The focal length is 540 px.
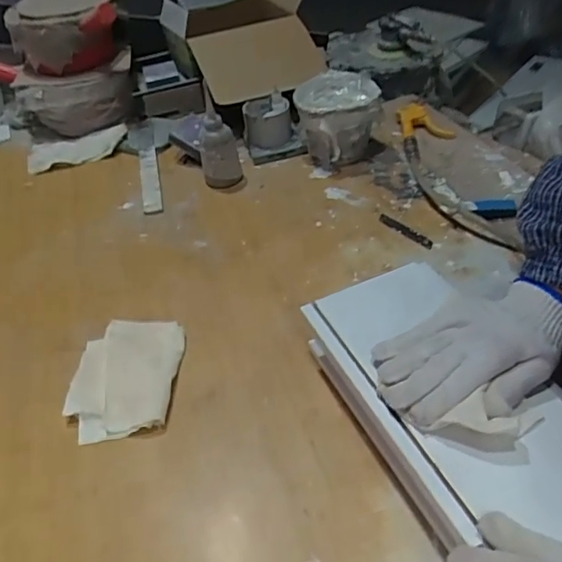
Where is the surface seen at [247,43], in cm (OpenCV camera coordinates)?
(-7.0, -50.1, 113.9)

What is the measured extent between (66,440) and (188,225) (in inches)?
14.97

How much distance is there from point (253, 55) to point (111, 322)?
0.790m

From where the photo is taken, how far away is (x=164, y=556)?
1.536 feet

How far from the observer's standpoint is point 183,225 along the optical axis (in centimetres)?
84.1

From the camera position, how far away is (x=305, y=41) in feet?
4.245

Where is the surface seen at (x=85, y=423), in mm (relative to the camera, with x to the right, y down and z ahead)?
(-206, 150, 571)

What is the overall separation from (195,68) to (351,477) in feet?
3.003

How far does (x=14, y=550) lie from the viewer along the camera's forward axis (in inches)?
18.77

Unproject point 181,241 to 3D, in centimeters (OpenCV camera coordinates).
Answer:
(-14.9, -5.9, 80.7)

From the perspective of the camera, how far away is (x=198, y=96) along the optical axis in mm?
1104

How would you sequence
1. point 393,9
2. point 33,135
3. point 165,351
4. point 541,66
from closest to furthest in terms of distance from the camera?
point 165,351 < point 33,135 < point 393,9 < point 541,66

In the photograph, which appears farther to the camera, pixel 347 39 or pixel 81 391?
pixel 347 39

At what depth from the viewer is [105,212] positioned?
88.9 cm

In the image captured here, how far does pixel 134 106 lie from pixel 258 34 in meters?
0.299

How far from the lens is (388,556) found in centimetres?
44.7

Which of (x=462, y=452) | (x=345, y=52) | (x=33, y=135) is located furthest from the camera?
(x=345, y=52)

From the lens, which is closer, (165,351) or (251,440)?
(251,440)

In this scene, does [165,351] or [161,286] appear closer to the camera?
[165,351]

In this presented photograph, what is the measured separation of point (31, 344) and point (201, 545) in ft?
1.152

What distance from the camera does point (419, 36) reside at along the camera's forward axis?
1.284 m

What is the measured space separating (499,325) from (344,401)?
18.0cm

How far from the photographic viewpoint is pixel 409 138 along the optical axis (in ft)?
2.955
